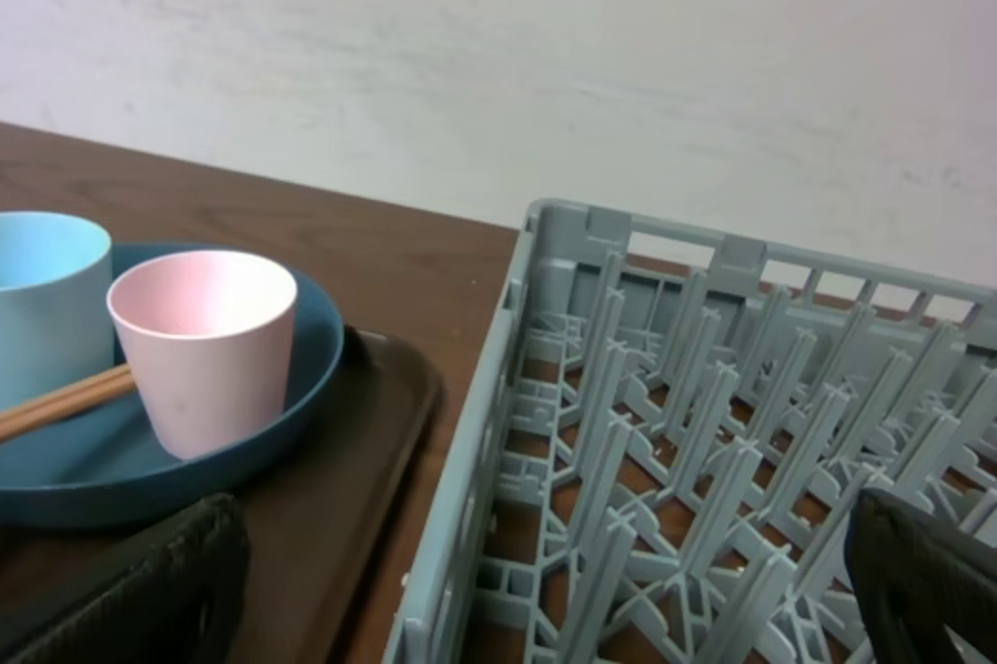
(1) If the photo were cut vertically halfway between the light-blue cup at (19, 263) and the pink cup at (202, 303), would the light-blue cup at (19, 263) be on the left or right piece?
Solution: left
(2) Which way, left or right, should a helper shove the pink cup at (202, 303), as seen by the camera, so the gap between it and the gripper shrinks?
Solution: right
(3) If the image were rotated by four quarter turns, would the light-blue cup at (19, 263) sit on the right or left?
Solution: left
